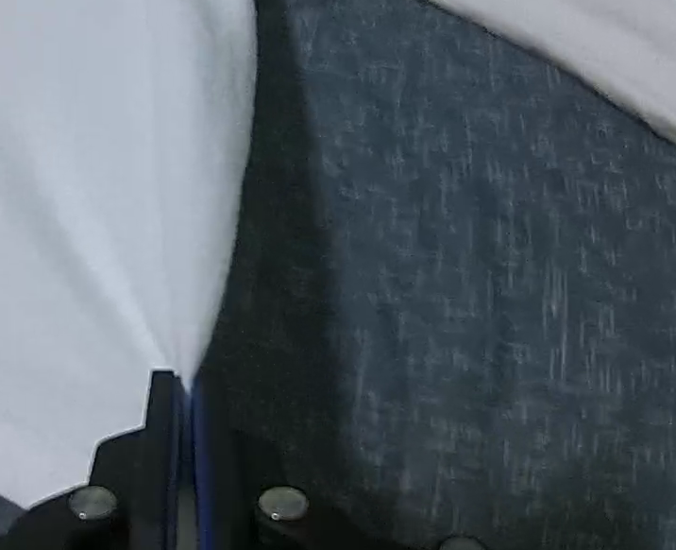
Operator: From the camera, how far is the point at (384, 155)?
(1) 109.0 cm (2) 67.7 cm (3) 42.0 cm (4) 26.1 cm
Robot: (4)
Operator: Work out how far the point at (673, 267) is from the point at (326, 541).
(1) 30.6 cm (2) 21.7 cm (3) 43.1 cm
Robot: (2)
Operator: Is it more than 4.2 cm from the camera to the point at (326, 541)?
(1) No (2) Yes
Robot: (2)
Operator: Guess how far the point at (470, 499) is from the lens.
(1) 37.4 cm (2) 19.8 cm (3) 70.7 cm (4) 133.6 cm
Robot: (2)
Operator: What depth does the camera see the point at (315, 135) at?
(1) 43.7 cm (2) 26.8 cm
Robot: (2)
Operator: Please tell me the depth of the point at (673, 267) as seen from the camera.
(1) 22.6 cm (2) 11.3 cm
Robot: (1)
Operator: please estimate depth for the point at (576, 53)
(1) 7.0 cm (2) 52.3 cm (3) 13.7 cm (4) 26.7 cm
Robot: (4)
